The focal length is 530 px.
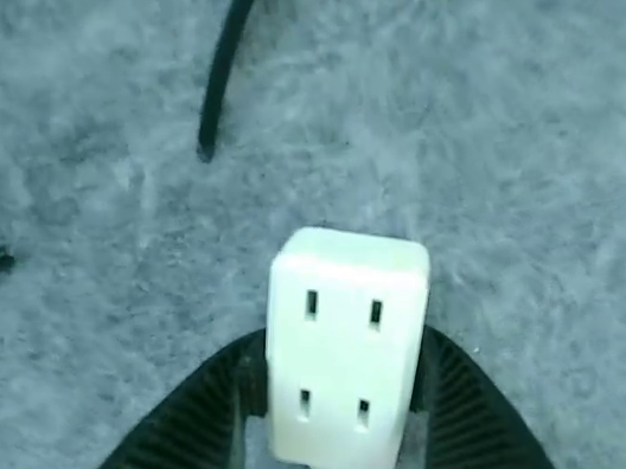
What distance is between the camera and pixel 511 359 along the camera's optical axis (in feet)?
0.429

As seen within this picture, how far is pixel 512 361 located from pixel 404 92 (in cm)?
7.1

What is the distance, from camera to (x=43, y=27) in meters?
0.117

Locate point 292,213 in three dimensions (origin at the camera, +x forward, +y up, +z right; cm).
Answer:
(12.5, 0.5, -0.5)

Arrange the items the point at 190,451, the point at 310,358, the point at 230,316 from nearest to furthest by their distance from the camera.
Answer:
1. the point at 190,451
2. the point at 310,358
3. the point at 230,316

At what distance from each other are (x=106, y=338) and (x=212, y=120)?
6.4cm

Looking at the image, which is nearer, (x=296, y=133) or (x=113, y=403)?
(x=296, y=133)

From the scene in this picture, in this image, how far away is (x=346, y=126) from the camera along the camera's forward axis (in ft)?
0.383

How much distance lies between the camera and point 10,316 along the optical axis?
14.0 centimetres

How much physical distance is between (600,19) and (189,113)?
8.7 centimetres

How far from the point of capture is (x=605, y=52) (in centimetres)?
10.7

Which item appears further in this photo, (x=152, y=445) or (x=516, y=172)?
(x=516, y=172)

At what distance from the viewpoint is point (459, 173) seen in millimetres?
118

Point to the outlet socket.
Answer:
(349,310)

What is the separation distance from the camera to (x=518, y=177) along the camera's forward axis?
0.116 meters

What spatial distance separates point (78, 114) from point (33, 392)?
7.6 cm

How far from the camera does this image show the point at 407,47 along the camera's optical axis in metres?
0.111

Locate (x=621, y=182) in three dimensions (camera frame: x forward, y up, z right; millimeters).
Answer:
(114, 11, 68)
